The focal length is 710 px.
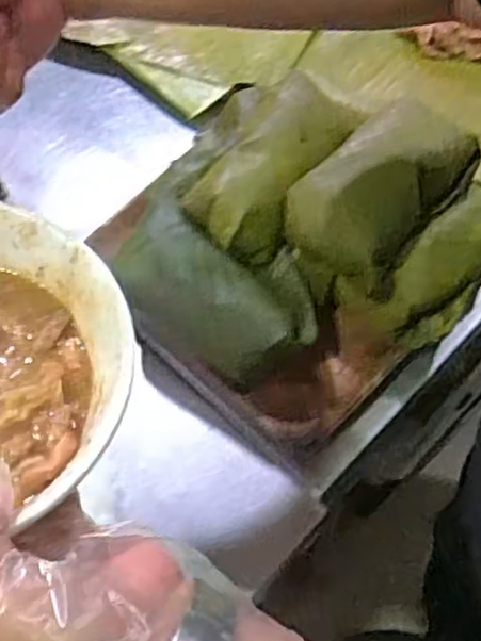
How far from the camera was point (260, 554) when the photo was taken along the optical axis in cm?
51.7

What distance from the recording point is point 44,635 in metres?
0.217

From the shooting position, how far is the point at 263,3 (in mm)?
365

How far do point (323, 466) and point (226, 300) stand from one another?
146mm

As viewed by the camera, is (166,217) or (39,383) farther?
(166,217)

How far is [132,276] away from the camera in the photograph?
0.526 meters

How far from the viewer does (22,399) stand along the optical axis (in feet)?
0.975

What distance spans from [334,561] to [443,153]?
0.301m

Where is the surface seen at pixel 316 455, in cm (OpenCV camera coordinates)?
(5.8, 10.2, 53.6)

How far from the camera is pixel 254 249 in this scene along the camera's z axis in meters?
0.525

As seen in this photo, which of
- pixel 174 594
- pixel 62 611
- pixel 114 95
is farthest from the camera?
pixel 114 95

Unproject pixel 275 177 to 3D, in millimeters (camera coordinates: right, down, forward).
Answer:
(26, -104, 514)

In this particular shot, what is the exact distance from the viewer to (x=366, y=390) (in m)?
0.535

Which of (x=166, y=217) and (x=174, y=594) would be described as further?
(x=166, y=217)

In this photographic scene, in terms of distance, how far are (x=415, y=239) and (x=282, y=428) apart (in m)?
0.170

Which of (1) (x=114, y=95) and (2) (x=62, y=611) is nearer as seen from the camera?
(2) (x=62, y=611)

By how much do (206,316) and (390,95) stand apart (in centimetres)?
30.4

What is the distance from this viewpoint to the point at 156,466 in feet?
1.811

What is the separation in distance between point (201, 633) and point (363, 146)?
363 mm

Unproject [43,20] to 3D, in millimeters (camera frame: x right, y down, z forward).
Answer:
(-91, -139, 327)

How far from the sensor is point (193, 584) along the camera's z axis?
0.884 ft

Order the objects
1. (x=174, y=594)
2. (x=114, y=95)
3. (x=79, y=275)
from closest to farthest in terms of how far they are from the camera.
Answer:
(x=174, y=594)
(x=79, y=275)
(x=114, y=95)

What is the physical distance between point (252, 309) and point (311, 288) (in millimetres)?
51
